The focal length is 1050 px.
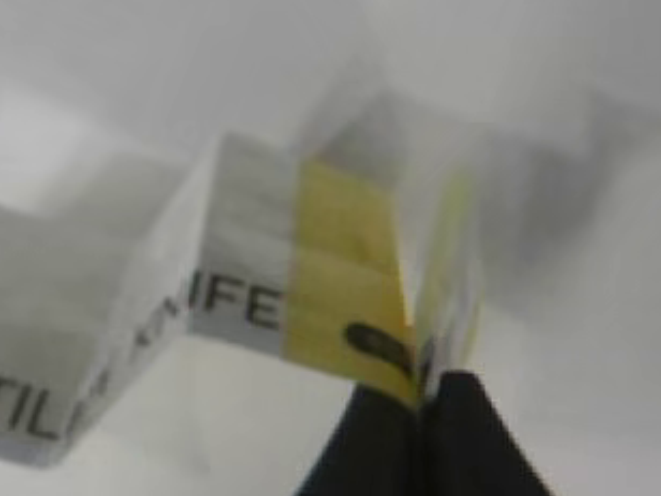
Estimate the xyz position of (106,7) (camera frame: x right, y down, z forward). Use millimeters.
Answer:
(-32, -35, 155)

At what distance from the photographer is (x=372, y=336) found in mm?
125

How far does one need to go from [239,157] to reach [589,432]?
0.070 metres

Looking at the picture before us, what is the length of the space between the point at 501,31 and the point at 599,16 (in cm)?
1.5

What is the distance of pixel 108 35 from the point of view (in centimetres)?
15.6

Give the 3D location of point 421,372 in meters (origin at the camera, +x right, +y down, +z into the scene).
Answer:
(0.011, 0.015, 0.132)

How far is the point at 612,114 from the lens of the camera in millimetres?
154

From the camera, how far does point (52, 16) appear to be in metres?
0.156

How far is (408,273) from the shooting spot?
15.9cm

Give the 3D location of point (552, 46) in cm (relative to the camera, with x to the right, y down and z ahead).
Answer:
(3.3, -3.0, 15.2)

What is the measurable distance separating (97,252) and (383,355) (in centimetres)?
5.7

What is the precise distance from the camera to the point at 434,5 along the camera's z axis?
0.152 m

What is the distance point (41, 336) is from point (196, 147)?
0.112 feet

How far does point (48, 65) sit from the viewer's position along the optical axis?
0.157 metres

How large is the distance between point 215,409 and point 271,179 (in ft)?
0.135

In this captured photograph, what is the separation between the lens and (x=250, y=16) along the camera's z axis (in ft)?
0.504

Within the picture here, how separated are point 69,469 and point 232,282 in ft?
0.206

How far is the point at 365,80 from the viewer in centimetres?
15.5
